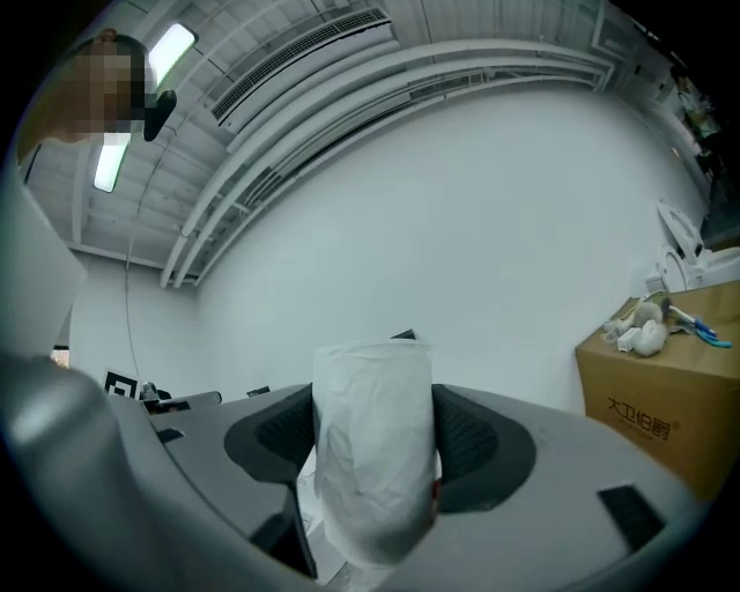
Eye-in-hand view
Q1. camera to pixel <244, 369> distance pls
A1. 1290 mm

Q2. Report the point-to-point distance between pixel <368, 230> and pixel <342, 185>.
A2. 451 mm

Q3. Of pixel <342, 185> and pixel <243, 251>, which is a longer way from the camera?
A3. Pixel <243, 251>

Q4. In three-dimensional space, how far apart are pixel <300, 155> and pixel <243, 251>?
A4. 1011 mm

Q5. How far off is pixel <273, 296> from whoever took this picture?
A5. 1216 mm

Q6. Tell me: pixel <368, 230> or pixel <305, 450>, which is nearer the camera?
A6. Pixel <305, 450>

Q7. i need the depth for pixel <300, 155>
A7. 1126 mm

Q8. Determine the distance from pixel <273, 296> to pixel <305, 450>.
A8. 1336 mm

